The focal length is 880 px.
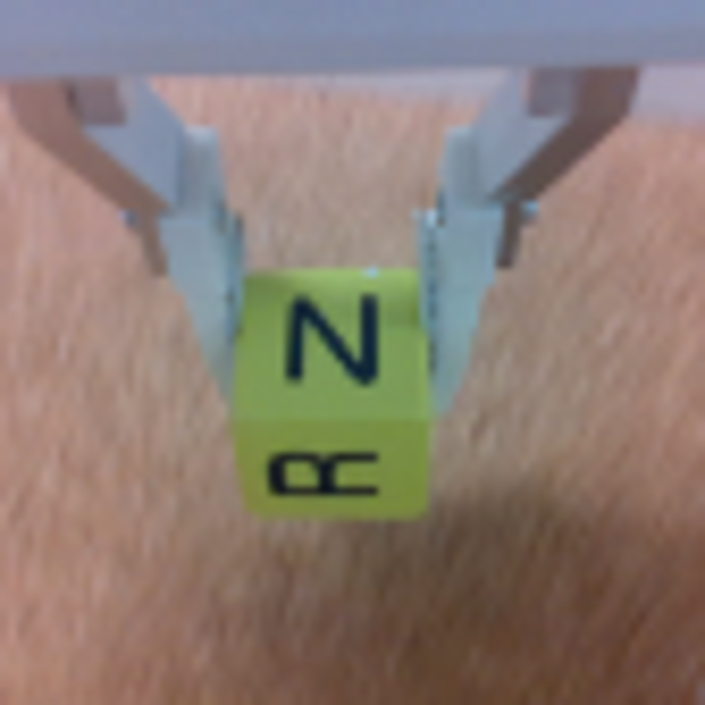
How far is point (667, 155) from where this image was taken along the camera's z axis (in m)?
0.305

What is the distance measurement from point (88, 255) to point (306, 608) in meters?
0.144

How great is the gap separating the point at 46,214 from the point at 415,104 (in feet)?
0.455

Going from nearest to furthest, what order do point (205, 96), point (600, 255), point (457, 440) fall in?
point (457, 440) → point (600, 255) → point (205, 96)

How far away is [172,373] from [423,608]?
99 mm

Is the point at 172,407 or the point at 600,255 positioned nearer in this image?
the point at 172,407

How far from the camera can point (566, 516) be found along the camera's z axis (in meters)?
0.215

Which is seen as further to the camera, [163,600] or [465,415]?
[465,415]

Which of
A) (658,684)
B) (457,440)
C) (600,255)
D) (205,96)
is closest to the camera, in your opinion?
(658,684)

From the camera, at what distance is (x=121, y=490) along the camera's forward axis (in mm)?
226

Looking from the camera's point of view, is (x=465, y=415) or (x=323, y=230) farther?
(x=323, y=230)

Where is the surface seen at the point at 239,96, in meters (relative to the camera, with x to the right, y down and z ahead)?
(-0.047, -0.099, 0.342)

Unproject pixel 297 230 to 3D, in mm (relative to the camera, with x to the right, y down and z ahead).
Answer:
(-21, -40, 289)

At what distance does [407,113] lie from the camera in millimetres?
329

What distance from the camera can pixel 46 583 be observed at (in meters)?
0.210

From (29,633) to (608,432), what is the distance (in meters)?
0.148

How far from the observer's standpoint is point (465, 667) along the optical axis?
0.192m

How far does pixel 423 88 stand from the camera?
0.337 metres

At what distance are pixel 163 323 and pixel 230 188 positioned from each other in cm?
6.4

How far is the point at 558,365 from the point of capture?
0.808 feet

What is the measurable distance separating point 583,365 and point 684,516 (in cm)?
5.1

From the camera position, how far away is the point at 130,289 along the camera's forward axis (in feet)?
0.900

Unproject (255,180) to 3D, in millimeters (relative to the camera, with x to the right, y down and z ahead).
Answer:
(-36, -60, 307)
